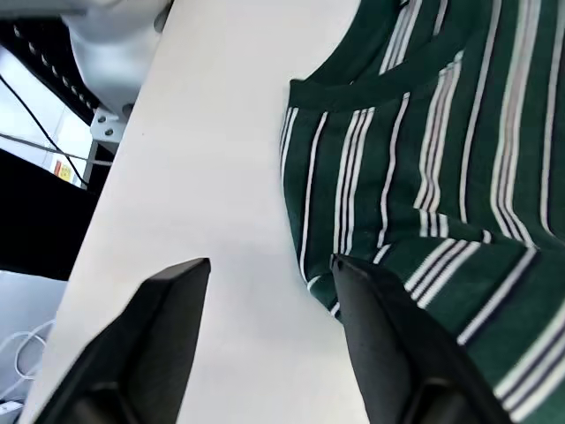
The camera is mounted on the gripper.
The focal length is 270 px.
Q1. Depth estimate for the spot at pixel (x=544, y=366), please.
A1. About 0.13 metres

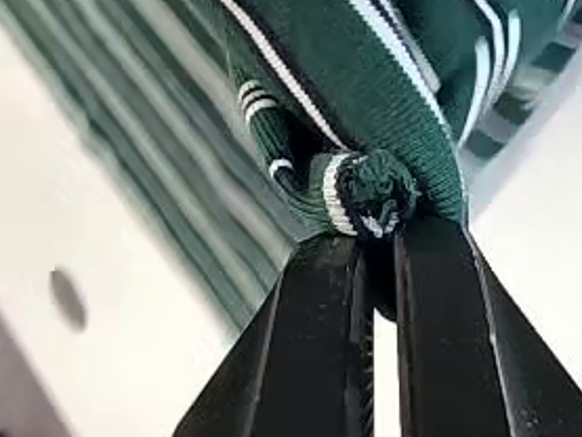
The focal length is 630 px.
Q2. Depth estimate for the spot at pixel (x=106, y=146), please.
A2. About 0.35 metres

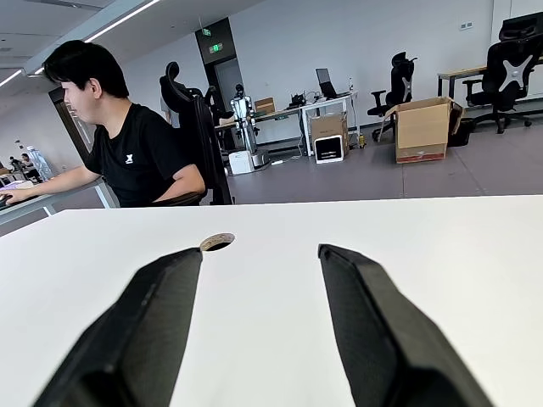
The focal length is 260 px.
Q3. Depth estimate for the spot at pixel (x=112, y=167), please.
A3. About 0.94 metres

